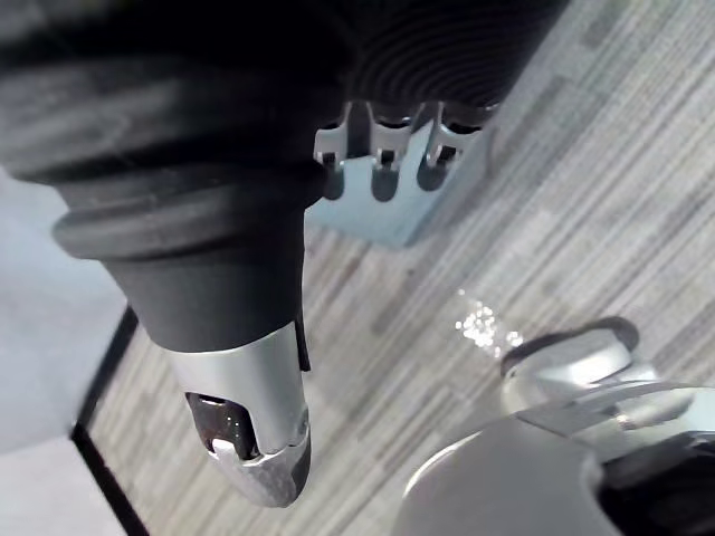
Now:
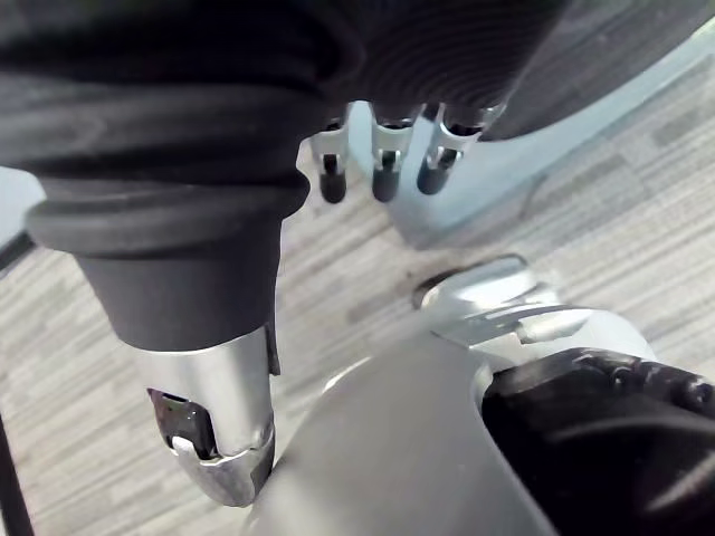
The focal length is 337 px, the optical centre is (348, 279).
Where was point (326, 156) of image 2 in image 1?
on the gripper
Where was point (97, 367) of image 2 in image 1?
[196, 452]
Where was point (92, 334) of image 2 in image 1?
[181, 427]
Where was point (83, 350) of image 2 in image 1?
[180, 441]
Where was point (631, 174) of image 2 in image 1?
[570, 94]
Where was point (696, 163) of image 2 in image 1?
[628, 54]
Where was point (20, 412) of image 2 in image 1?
[152, 513]
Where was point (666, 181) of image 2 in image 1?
[606, 84]
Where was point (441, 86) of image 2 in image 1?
on the gripper
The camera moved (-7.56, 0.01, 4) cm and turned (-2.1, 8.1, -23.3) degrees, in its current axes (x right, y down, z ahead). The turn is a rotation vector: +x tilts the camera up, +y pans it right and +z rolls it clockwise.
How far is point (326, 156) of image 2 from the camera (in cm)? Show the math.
Match in image 1: it moves with the camera, so can't triangulate
Estimated depth ≈ 13.0 cm
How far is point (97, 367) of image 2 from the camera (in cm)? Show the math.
Match in image 1: (196, 452)
Lens distortion: small
Without the rotation = (196, 452) rotated by (2.1, -8.1, 23.3) degrees = (78, 363)
Disparity in x = 78 - 97 = -19 px
Pixels from centre = 78 - 348 = -270 px
Depth = (focal length × move right - pixels from centre × move ahead) / disparity = (337 × (-7.56) - (-270) × 4) / (-19) = (-2547.72 - (-1080)) / (-19) = -1467.72 / (-19) = 77.2 cm
